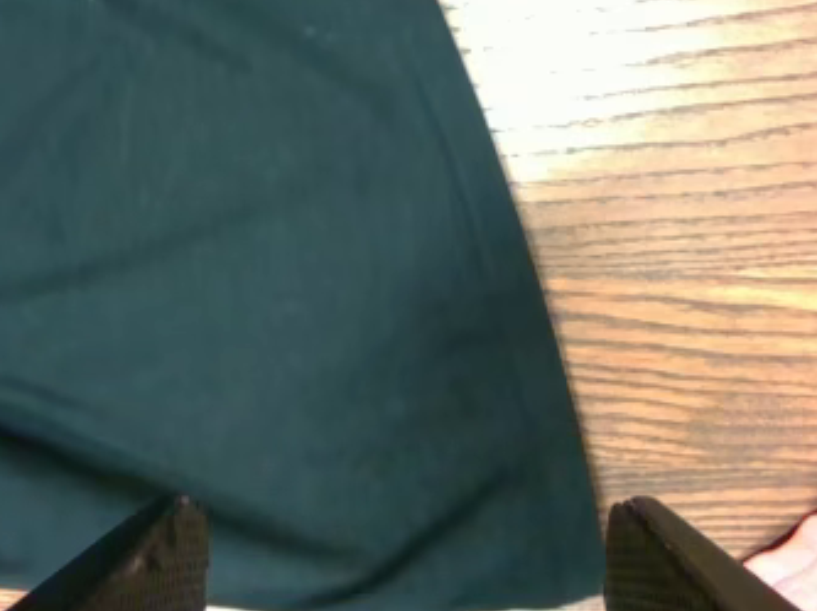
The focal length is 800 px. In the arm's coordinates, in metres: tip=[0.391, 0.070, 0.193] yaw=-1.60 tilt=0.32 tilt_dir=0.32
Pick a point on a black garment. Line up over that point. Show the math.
Black garment: pixel (79, 253)
Where the gripper would land: (466, 273)
Error right in the image: about -0.150 m
Error up in the image: about 0.004 m
Image right, in the arm's axes = (cos(yaw), sin(yaw)) = (cos(-1.60), sin(-1.60)) = (-0.029, -1.000)
Image up, in the arm's axes = (-sin(yaw), cos(yaw)) = (1.000, -0.029)
Move = error right * image right + error up * image up = -0.150 * (-0.029, -1.000) + 0.004 * (1.000, -0.029) = (0.008, 0.150) m
Target = tip + move = (0.391, 0.070) + (0.008, 0.150) = (0.399, 0.220) m
Distance to move = sqrt(0.008^2 + 0.150^2) = 0.150 m
Lined up already (within 0.02 m)? 0.150 >= 0.02, so no
